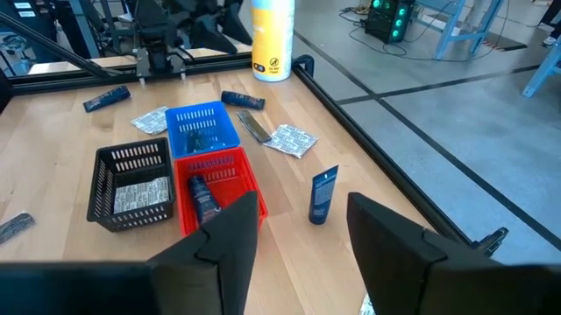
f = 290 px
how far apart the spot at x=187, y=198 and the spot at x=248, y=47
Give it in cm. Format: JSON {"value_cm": 67}
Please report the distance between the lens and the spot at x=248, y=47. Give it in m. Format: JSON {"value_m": 0.94}
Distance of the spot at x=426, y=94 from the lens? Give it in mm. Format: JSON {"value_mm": 2512}
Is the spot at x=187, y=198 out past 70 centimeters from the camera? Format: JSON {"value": false}
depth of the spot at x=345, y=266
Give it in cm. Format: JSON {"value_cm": 39}
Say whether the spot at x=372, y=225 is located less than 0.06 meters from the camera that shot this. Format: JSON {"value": false}
